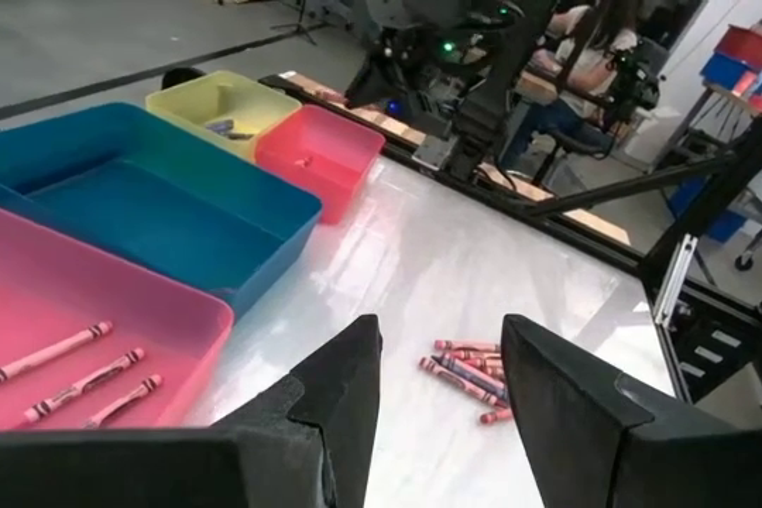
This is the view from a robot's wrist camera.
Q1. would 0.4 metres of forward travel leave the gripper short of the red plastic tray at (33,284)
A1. no

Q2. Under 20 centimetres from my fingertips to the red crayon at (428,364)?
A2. no

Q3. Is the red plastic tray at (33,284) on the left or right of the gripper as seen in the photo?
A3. left

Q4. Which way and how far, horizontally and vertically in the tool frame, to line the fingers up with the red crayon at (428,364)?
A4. 0.017 metres to the right, then 0.192 metres down

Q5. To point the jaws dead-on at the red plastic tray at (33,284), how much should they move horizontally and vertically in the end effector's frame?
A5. 0.294 metres to the left, then 0.083 metres down

